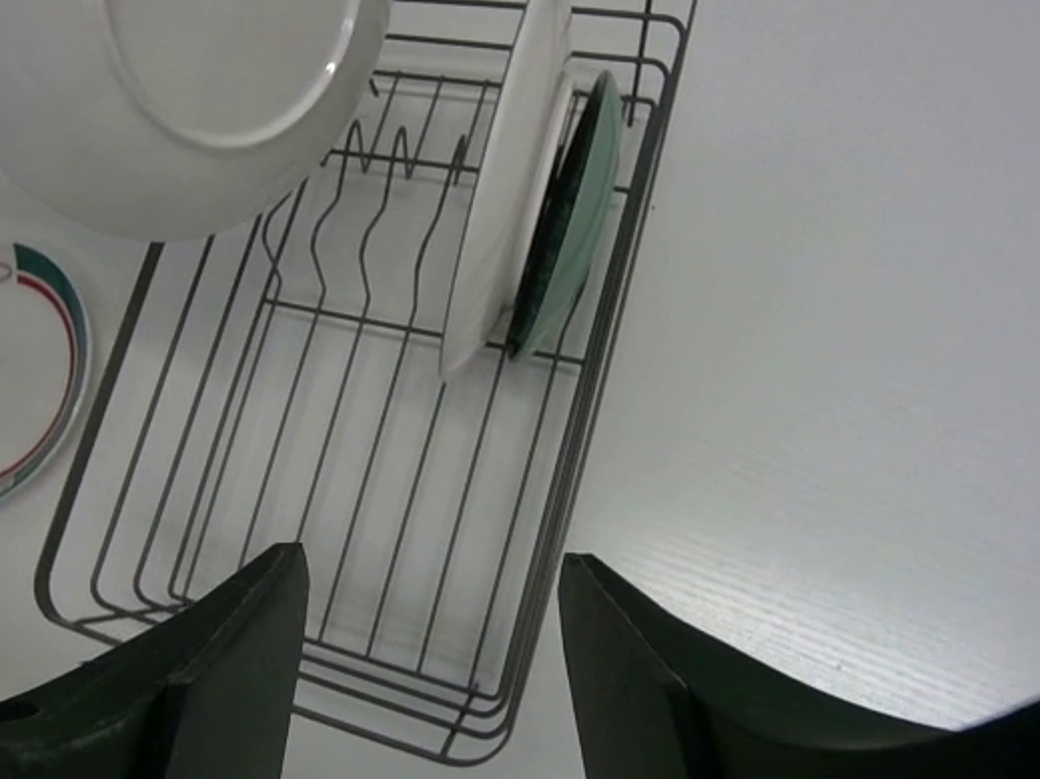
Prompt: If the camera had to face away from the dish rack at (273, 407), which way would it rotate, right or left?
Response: Right

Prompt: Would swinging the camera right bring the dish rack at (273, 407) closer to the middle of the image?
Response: No

